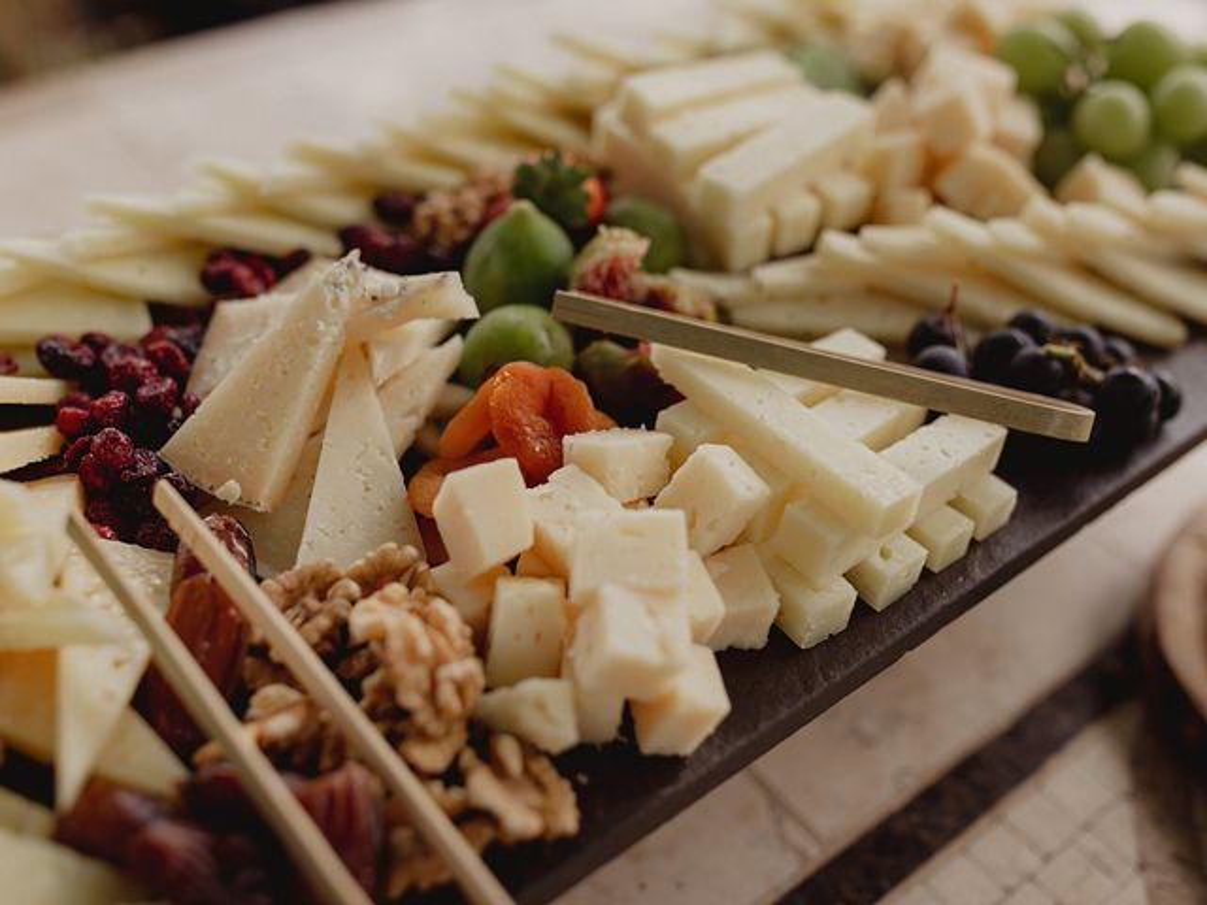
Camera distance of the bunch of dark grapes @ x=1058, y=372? Approximately 47.6 cm.
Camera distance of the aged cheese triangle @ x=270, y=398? Approximately 44.0 cm.
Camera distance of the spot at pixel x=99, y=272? Approximately 49.3 cm.
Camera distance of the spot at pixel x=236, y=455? Approximately 43.8 cm.
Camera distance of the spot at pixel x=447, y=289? Approximately 44.2 cm.
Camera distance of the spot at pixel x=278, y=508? Approximately 44.0 cm.
